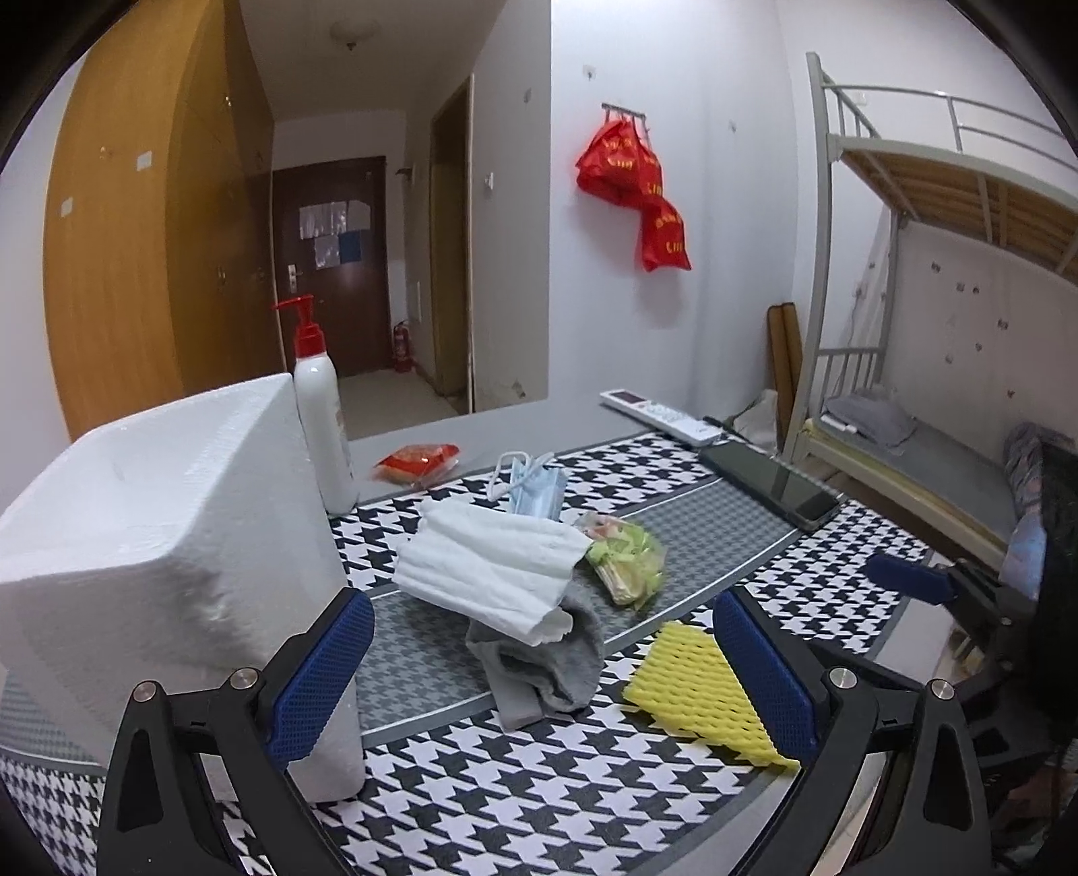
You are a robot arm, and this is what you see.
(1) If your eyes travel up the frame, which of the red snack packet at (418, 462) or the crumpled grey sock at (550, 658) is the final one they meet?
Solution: the red snack packet
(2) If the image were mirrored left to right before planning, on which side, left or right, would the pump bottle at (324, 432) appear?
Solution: right
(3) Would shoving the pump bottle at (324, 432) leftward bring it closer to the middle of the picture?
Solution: no
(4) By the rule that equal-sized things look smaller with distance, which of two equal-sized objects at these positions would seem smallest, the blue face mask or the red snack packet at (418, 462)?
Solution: the red snack packet
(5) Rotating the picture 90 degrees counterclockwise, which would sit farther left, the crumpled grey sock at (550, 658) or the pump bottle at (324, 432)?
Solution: the pump bottle
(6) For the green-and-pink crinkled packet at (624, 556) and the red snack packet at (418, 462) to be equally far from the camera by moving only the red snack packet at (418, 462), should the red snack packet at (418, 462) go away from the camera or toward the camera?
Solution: toward the camera
